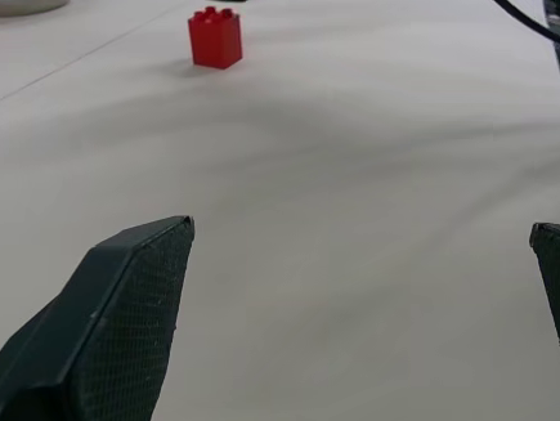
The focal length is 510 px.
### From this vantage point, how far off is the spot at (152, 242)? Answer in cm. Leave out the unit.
8.3

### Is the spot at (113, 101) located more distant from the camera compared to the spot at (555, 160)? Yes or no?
yes

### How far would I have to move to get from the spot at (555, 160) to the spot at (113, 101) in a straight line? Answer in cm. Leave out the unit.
31.0

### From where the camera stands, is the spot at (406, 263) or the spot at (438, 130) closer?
spot at (406, 263)

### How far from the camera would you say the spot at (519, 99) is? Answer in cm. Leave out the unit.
35.9

